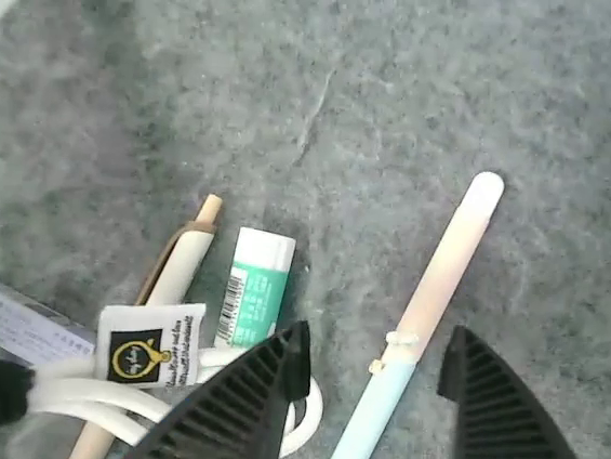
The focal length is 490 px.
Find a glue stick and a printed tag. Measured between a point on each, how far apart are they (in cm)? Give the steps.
Glue stick: pixel (262, 260), depth: about 16.4 cm
Printed tag: pixel (147, 349), depth: about 16.2 cm
Offset across the image: about 4.8 cm
Depth offset = 16.4 - 16.2 = 0.2 cm
Total distance = sqrt(offset across the image^2 + depth offset^2) = sqrt(4.8^2 + 0.2^2) = 4.8 cm
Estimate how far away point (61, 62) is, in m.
0.190
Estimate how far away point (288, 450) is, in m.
0.175
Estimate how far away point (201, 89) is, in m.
0.187
